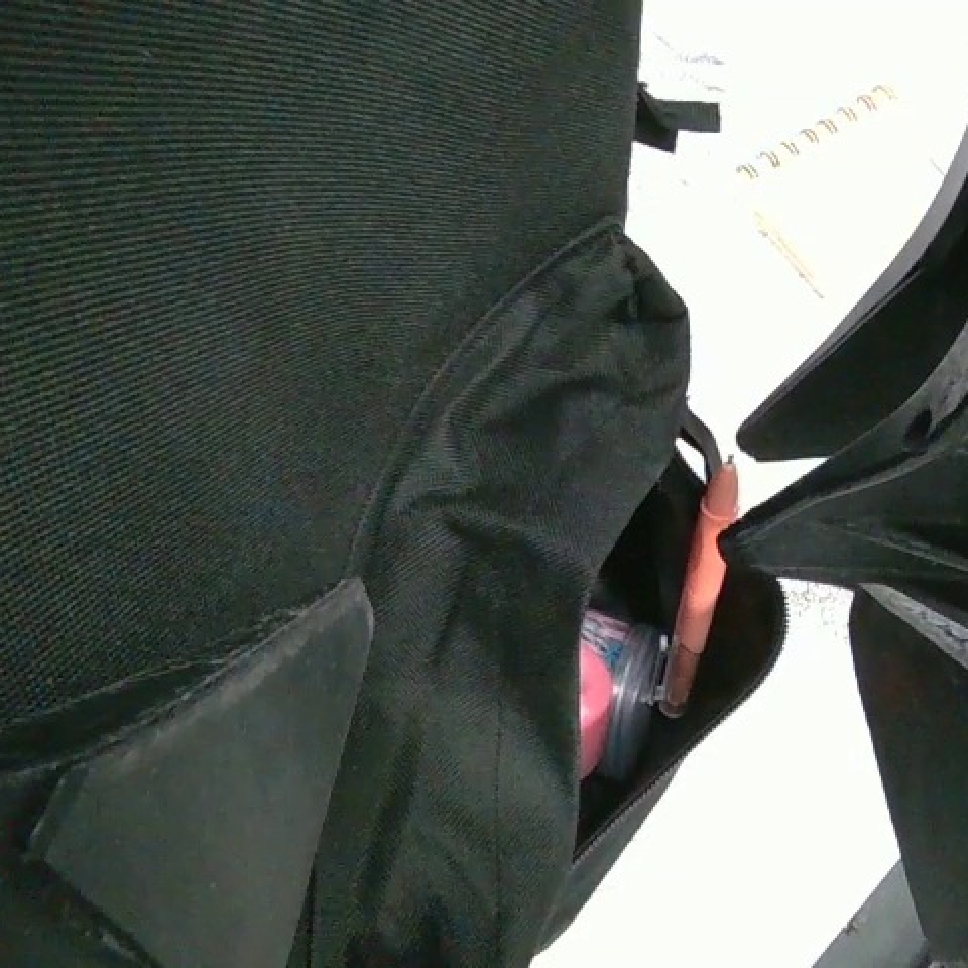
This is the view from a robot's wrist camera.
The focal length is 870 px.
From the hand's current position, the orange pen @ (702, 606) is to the right.
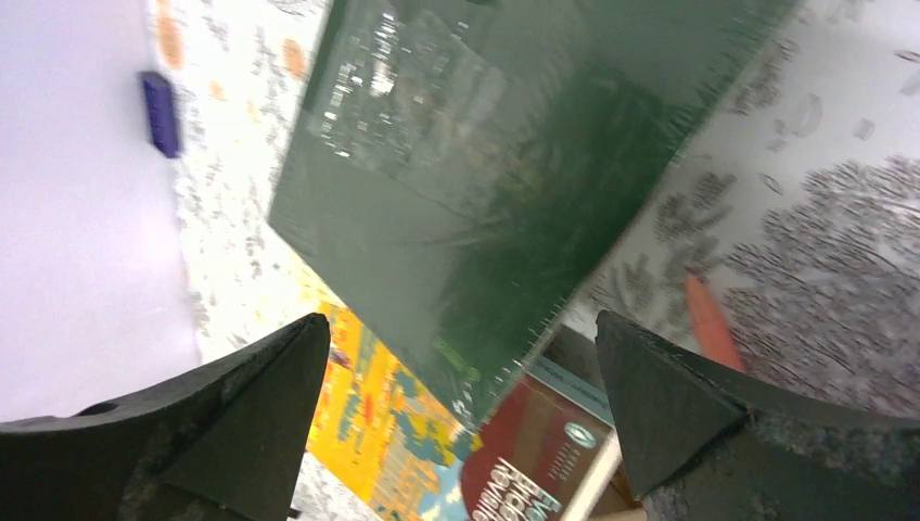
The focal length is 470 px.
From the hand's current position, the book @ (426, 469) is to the left.
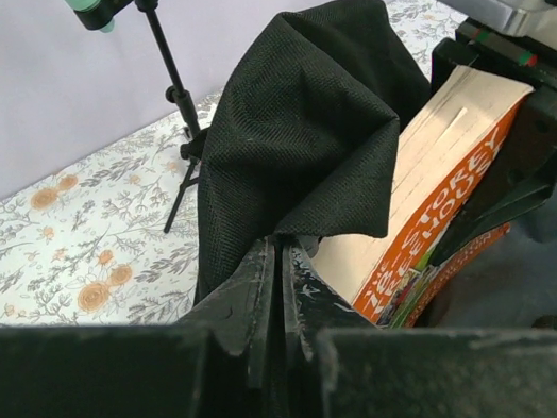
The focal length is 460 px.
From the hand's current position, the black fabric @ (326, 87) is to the right.
